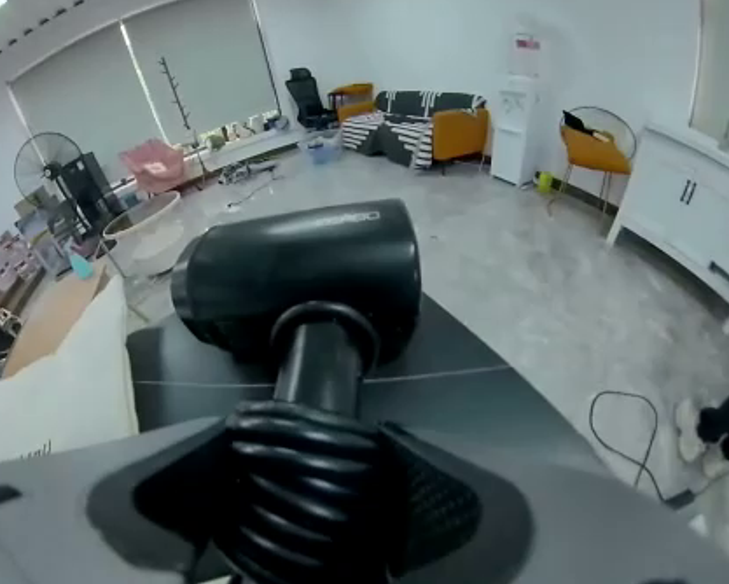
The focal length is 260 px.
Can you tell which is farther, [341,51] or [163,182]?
[341,51]

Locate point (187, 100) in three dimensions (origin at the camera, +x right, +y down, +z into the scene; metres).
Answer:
(-2.234, -2.638, 2.542)

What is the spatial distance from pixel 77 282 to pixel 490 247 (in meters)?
2.225

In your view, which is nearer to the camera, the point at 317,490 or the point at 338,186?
the point at 317,490

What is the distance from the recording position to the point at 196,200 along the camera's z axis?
2.601m

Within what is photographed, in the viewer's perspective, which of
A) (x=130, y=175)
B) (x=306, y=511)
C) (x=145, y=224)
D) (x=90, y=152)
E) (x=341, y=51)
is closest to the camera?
(x=306, y=511)

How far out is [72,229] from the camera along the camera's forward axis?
2.033m

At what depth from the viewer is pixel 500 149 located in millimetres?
2041

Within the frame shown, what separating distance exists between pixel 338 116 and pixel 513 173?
227.8 centimetres

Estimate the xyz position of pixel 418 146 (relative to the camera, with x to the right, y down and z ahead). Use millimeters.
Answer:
(523, -1300, 2221)

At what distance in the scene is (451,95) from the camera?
7.664ft

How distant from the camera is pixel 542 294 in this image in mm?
1230

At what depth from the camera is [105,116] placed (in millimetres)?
1977

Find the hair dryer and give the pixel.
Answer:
(299, 280)

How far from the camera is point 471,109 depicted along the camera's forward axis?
2158 mm

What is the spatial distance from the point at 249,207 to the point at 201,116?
2.067 metres

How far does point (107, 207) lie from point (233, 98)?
227.8 centimetres

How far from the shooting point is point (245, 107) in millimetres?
3045
